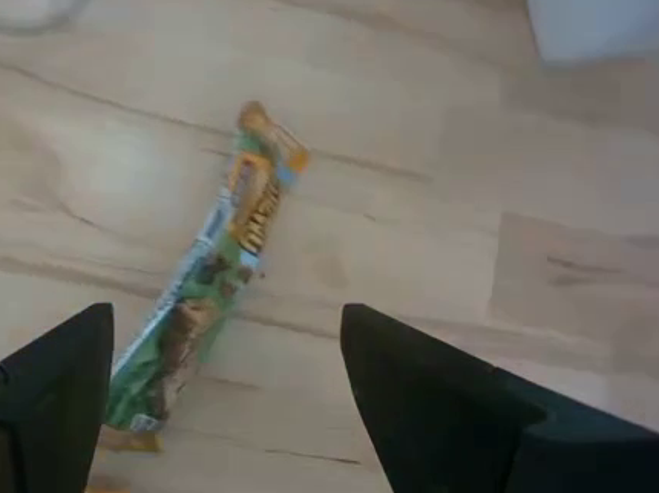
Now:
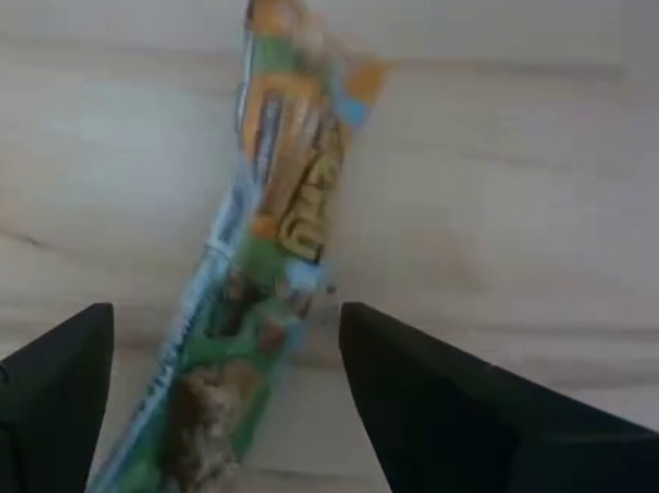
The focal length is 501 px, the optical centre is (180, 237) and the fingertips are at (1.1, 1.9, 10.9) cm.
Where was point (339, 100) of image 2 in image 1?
[279, 168]
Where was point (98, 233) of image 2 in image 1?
[129, 221]
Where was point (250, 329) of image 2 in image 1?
[218, 282]
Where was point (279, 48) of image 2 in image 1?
[253, 139]
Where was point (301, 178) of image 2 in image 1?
[254, 208]
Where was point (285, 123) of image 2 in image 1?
[251, 180]
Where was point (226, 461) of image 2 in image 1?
[193, 359]
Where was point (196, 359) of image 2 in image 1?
[187, 294]
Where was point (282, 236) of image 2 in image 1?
[240, 237]
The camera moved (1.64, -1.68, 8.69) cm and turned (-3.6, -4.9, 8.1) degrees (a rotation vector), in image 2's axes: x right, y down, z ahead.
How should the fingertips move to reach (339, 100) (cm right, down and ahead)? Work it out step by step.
Same point in image 1: (279, 168)
Lens distortion: small
Corrected for the turn = (279, 168) rotated by (3.6, 4.9, -8.1) degrees = (312, 117)
Disparity in x = 312 - 339 = -27 px
Pixels from centre = 312 - 180 = 132 px
Depth = (focal length * move right - pixels from centre * move ahead) / disparity = (501 * 1.64 - 132 * 8.69) / (-27) = (821.64 - 1147.08) / (-27) = -325.44 / (-27) = 12.1 cm
Right of the camera = (x - centre x) * depth / focal length = (339 - 180) * 12.1 / 501 = 3.8 cm
Down from the camera = (y - centre y) * depth / focal length = (100 - 237) * 12.1 / 501 = -3.3 cm
Offset = (right, down, depth) - fingertips = (3.8, -3.3, 12.1) - (1.1, 1.9, 10.9) = (2.7, -5.2, 1.2) cm
Is that point where the fingertips would close? no
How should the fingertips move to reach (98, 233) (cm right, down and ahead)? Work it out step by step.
Same point in image 1: (129, 221)
Lens distortion: small
Corrected for the turn = (129, 221) rotated by (3.6, 4.9, -8.1) degrees = (168, 194)
Disparity in x = 168 - 98 = 70 px
Pixels from centre = 168 - 180 = -12 px
Depth = (focal length * move right - pixels from centre * move ahead) / disparity = (501 * 1.64 - (-12) * 8.69) / 70 = (821.64 - (-104.28)) / 70 = 925.92 / 70 = 13.2 cm
Right of the camera = (x - centre x) * depth / focal length = (98 - 180) * 13.2 / 501 = -2.2 cm
Down from the camera = (y - centre y) * depth / focal length = (233 - 237) * 13.2 / 501 = -0.1 cm
Offset = (right, down, depth) - fingertips = (-2.2, -0.1, 13.2) - (1.1, 1.9, 10.9) = (-3.3, -2.0, 2.3) cm
Is that point where the fingertips would close? no
